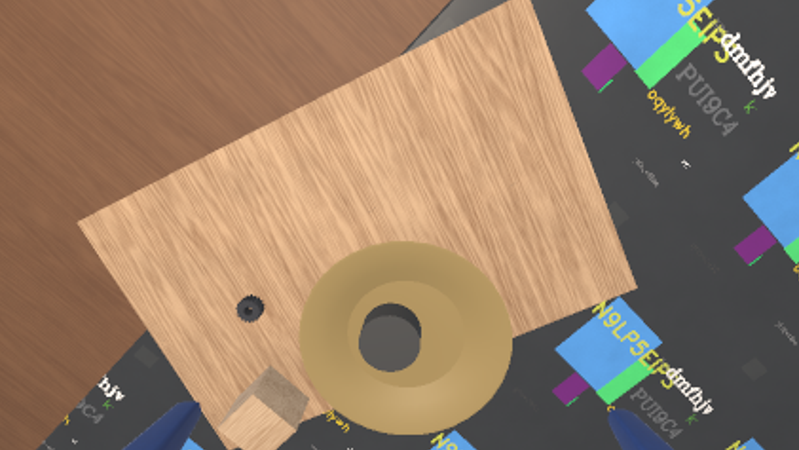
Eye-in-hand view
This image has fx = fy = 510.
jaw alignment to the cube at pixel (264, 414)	4.9 in left; 7.5 in down.
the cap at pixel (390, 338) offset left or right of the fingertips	0.6 in left.
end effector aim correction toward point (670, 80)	7.9 in right; 3.2 in up.
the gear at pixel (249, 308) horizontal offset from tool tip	5.7 in left.
